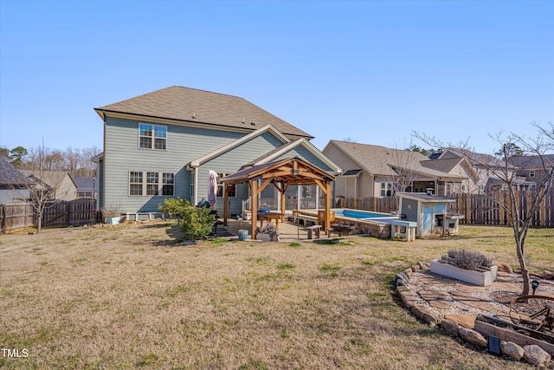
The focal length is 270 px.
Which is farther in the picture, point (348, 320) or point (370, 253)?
point (370, 253)

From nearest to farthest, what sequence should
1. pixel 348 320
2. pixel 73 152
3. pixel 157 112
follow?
pixel 348 320 → pixel 157 112 → pixel 73 152

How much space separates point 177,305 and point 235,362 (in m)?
1.95

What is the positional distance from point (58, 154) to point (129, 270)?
66879mm

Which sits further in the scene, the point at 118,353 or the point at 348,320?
the point at 348,320

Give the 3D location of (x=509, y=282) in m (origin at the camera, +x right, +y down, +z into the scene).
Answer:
(4.84, 2.02, 5.53)

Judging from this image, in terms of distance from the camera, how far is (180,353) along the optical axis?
3246mm

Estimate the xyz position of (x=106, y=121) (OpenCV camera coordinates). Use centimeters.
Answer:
(-990, -368, 1545)

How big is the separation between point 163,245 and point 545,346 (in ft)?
31.2

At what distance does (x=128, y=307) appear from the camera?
4531 millimetres

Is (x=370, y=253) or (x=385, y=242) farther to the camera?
(x=385, y=242)

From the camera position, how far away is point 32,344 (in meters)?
3.51

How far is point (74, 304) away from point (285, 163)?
7.63m

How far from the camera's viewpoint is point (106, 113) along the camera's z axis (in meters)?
15.2

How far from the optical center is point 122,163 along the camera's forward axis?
15.8 metres

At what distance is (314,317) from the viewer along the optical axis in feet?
13.4

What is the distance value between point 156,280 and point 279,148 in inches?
508

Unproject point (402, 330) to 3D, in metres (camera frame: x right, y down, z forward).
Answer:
(1.74, 2.03, 3.70)

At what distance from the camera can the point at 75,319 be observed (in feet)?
13.6

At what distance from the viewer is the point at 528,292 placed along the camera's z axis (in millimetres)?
4516

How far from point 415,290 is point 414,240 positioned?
5.95 meters

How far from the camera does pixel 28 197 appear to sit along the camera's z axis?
2095cm

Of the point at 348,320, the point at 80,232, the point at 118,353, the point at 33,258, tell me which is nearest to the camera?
the point at 118,353
